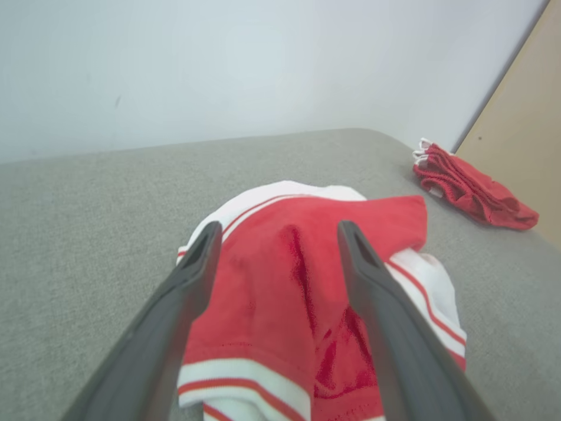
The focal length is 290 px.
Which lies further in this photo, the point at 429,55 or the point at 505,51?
the point at 505,51

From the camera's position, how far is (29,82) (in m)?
0.362

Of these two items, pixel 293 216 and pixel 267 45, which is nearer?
pixel 293 216

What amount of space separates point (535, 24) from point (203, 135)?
119.2 centimetres

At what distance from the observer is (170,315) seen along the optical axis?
6.8 centimetres

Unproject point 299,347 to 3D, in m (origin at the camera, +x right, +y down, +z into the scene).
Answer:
(0.008, 0.058, 0.118)

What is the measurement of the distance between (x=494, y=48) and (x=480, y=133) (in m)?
0.323

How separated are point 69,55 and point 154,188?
265mm

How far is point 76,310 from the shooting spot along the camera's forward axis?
0.164 metres

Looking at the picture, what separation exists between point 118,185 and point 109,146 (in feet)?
0.830

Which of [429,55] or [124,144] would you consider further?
[429,55]

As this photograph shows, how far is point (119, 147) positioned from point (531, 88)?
1286 mm

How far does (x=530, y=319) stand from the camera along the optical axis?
0.269 metres

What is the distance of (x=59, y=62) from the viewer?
0.370 metres

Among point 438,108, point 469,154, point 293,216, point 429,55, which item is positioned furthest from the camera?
point 469,154

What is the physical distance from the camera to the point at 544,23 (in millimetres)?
897

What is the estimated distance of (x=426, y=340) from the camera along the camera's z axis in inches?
2.46

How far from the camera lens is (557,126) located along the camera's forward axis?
0.937 m

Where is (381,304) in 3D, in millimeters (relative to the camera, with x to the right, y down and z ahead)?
(26, 24, 72)

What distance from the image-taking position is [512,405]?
19.7 centimetres

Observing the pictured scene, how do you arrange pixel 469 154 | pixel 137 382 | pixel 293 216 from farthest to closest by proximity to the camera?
pixel 469 154
pixel 293 216
pixel 137 382

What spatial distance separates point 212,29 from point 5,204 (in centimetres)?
38.5

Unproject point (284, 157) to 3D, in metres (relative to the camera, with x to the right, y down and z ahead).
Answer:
(0.005, -0.071, 0.386)
